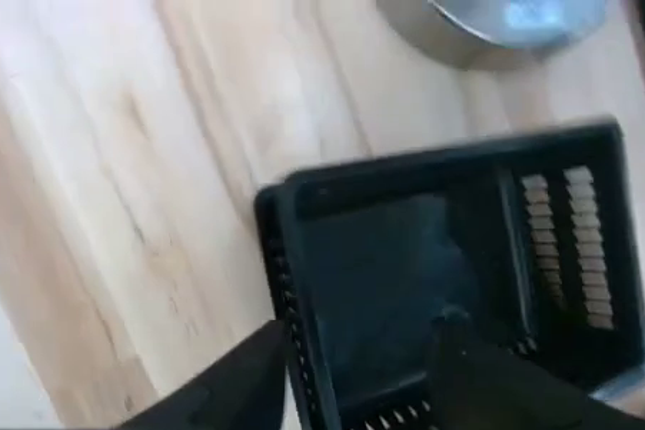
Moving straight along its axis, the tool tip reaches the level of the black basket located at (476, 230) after 0.130 m.
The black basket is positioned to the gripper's right.
